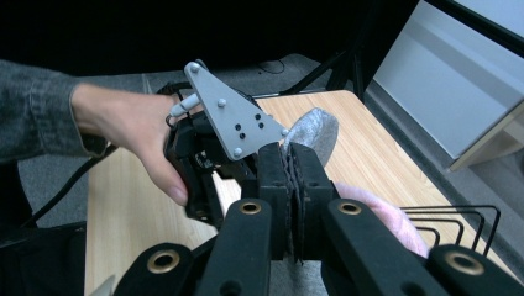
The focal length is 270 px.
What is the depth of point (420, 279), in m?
0.046
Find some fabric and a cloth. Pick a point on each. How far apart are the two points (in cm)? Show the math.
Fabric: pixel (38, 130), depth ≈ 23.6 cm
Cloth: pixel (389, 213), depth ≈ 21.7 cm
Difference in the image plane ≈ 30.9 cm
Depth difference = 23.6 - 21.7 = 1.9 cm
Straight-line distance = √(difference in the image plane² + depth difference²) = √(30.9² + 1.9²) = 31.0 cm
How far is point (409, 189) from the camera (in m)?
0.506
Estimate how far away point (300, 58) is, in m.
1.897
